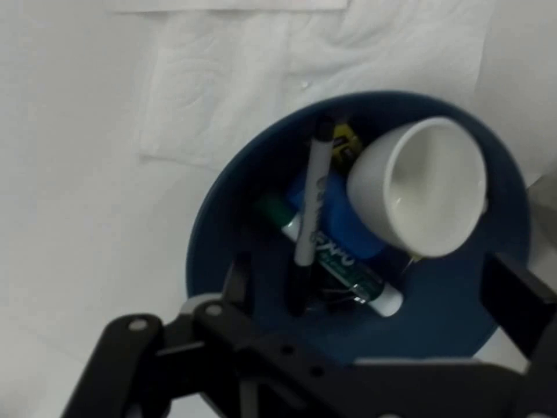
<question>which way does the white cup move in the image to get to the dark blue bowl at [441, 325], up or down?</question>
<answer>down</answer>
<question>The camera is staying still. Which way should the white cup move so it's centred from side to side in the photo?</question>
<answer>left</answer>
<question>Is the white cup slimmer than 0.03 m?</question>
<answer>no</answer>
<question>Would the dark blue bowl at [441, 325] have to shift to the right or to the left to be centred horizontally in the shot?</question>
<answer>left</answer>
